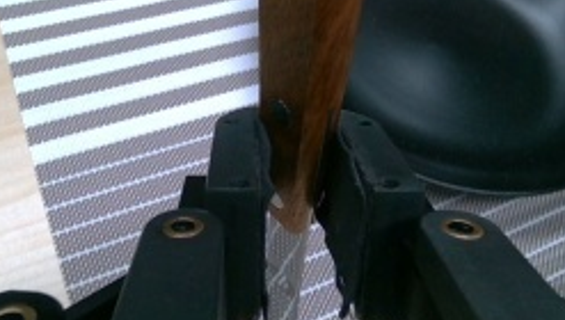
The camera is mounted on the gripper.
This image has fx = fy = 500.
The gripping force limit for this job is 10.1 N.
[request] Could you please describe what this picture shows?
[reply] A black two-jawed gripper is holding a brown wooden object above a grey and white striped mat, with a dark, glossy round dish to the right.
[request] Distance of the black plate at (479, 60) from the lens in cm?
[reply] Estimated at 29.9 cm.
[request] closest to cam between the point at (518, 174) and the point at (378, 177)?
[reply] It's the point at (378, 177).
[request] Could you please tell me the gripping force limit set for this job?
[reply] 10.1 N
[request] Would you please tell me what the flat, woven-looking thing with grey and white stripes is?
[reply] A striped placemat.
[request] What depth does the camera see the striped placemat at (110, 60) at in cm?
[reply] Around 26.7 cm.
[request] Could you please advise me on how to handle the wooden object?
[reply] Please keep a firm, steady grip on it and move it slowly.
